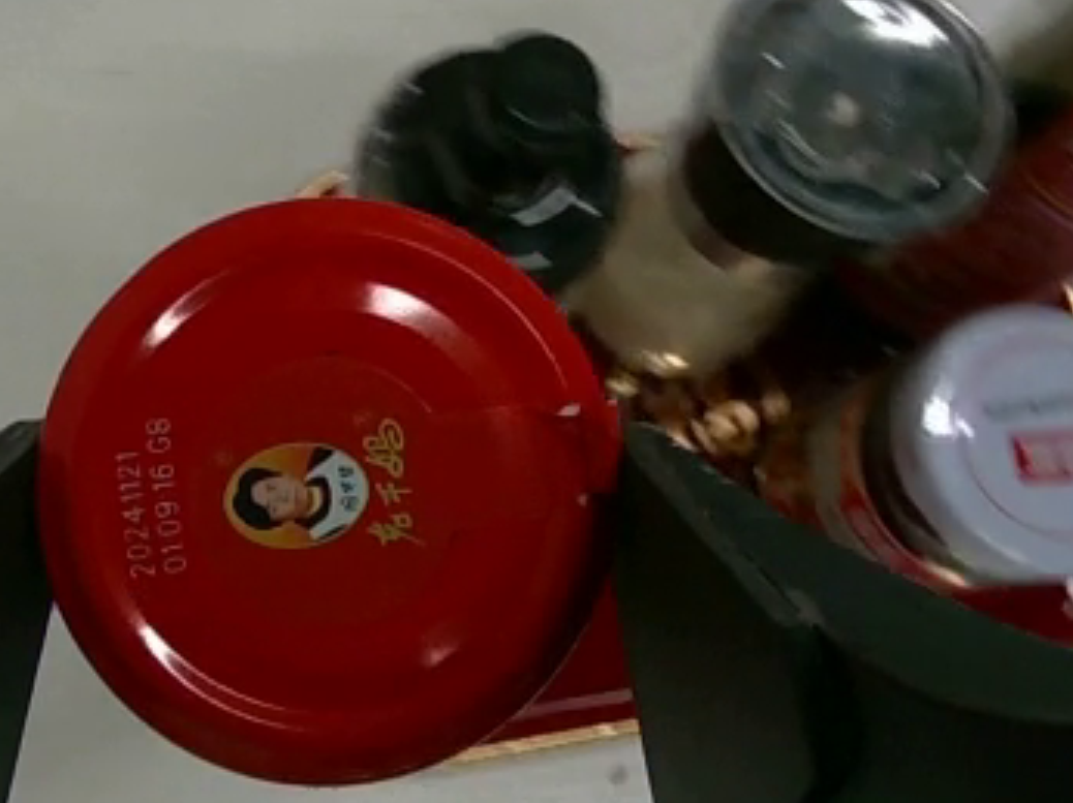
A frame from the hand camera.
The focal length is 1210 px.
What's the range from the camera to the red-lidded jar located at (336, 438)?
133 mm
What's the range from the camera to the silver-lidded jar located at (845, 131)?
242 mm
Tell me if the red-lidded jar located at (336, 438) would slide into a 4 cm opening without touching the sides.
No
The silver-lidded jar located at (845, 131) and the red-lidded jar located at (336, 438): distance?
155 mm
